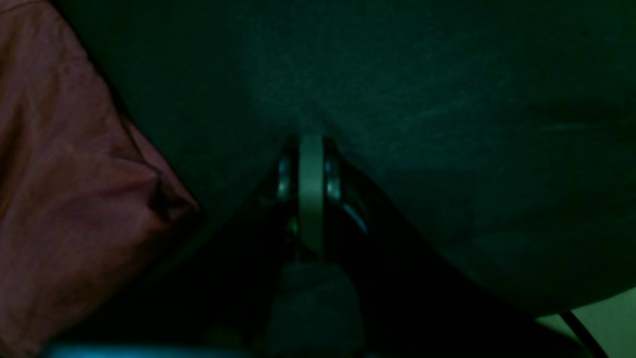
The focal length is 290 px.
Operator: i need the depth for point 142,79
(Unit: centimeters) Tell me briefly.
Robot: Point 142,79 is at a depth of 16.1 centimeters.
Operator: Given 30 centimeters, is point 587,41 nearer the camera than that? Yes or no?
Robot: yes
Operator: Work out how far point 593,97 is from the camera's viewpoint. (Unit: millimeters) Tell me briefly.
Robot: In camera coordinates, point 593,97 has a depth of 124 millimeters.
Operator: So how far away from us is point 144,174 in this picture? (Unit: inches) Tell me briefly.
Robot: Point 144,174 sits 6.6 inches from the camera.
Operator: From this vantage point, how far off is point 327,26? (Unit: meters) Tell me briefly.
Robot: From the viewpoint of this photo, point 327,26 is 0.137 meters away.
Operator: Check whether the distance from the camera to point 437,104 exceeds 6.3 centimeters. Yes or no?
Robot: yes
